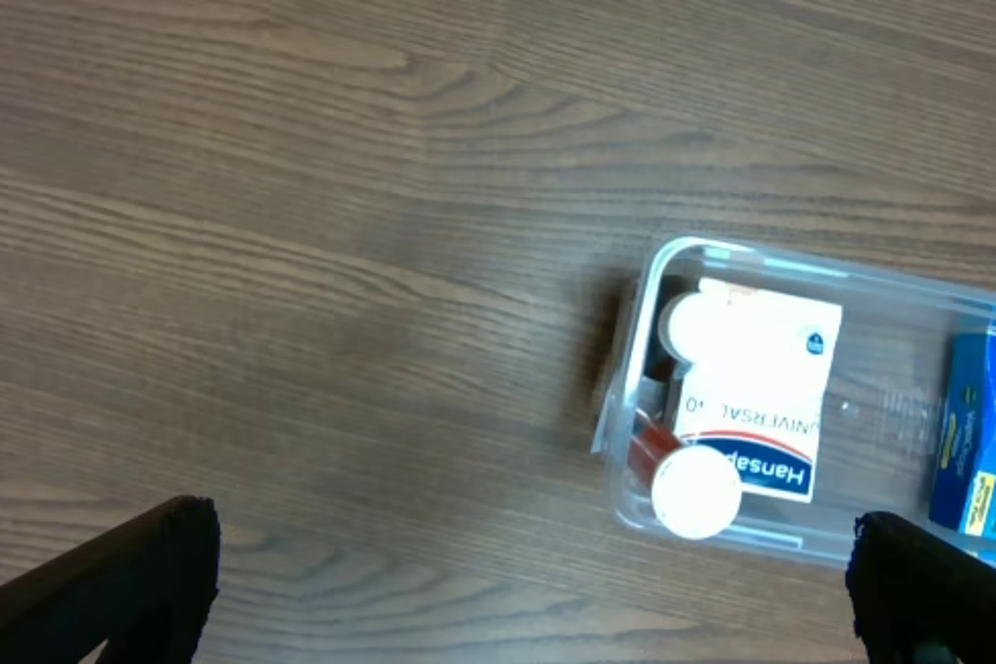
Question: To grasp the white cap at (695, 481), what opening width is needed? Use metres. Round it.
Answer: 0.03 m

